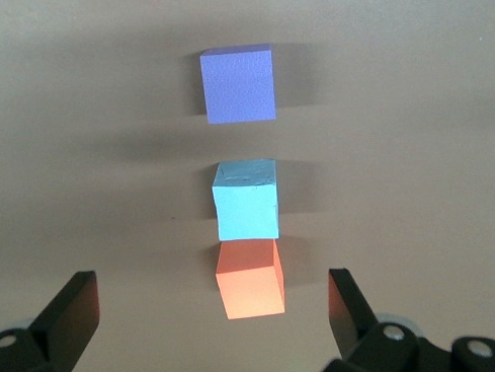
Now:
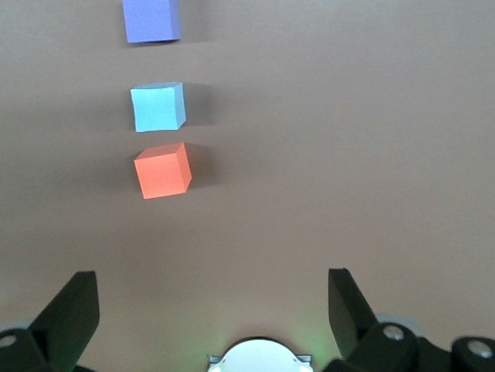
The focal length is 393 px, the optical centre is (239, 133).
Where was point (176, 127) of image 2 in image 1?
[273, 235]
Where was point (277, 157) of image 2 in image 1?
[400, 251]
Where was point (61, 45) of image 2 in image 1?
[105, 111]
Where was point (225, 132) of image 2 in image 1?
[330, 220]
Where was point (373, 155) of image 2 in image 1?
out of view
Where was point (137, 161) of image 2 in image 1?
[219, 275]
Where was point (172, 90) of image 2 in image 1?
[271, 188]
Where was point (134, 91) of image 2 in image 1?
[217, 189]
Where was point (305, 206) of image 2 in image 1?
[431, 308]
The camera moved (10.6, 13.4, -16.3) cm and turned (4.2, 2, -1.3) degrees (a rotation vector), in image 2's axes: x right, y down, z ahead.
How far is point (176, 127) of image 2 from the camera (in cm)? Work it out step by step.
Same point in image 1: (273, 235)
Lens distortion: small
Without the rotation = (273, 235) rotated by (-4.2, -2, 1.3) degrees = (257, 267)
Disparity in y = 267 − 127 = 140 px
Pixels from centre = 267 − 133 = 134 px
Depth = (focal length × move down − pixels from centre × move ahead) / disparity = (393 × 13.4 − 134 × (-16.3)) / 140 = (5266.2 − (-2184.2)) / 140 = 7450.4 / 140 = 53.2 cm
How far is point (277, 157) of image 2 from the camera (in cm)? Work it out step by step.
Same point in image 1: (400, 251)
Lens distortion: small
Without the rotation = (400, 251) rotated by (-4.2, -2, 1.3) degrees = (385, 285)
Disparity in y = 285 − 157 = 128 px
Pixels from centre = 285 − 133 = 152 px
Depth = (focal length × move down − pixels from centre × move ahead) / disparity = (393 × 13.4 − 152 × (-16.3)) / 128 = (5266.2 − (-2477.6)) / 128 = 7743.8 / 128 = 60.5 cm
